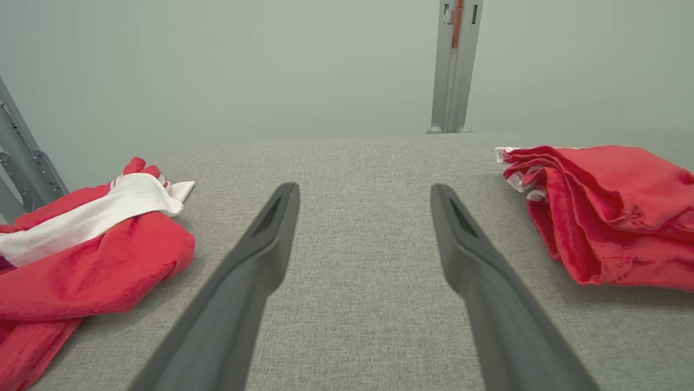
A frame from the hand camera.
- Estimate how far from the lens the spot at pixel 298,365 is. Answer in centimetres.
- around 20.2 centimetres
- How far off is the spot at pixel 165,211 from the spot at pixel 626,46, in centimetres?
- around 87.4 centimetres
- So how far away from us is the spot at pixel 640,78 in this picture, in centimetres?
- around 66.4 centimetres
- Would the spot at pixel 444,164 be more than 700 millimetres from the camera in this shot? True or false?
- false
